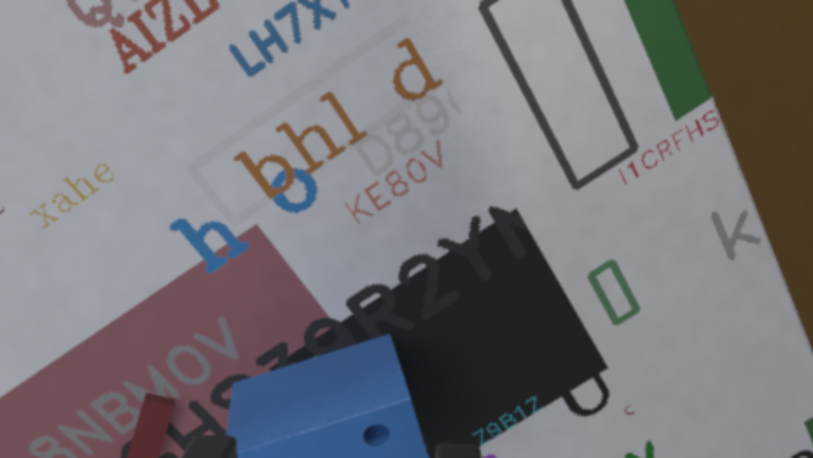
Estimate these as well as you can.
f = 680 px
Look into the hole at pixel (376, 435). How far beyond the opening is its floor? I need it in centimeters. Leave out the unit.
1.3
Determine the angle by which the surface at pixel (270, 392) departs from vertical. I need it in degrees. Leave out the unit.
0
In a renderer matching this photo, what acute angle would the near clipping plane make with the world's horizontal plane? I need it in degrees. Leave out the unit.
21
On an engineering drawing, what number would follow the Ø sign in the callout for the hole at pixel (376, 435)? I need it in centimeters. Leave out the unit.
1.0
